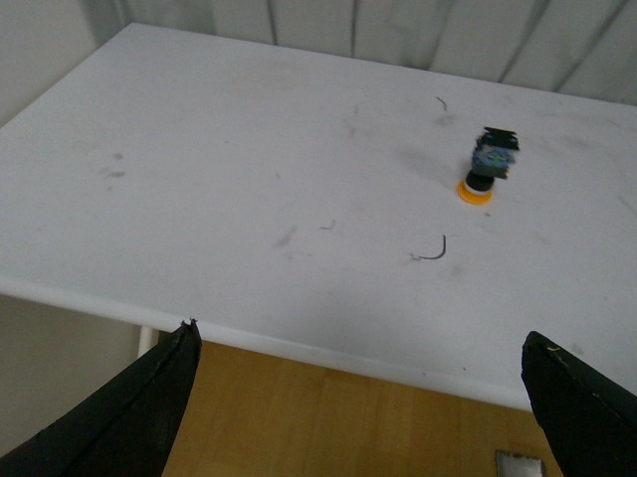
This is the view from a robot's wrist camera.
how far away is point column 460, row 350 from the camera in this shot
0.323 metres

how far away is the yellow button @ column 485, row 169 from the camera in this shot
0.400 metres

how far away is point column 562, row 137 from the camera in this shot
0.524 metres

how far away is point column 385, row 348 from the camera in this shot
0.320 metres

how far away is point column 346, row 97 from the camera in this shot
0.547 metres

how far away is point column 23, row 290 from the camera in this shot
0.337 metres

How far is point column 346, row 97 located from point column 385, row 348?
0.366 metres

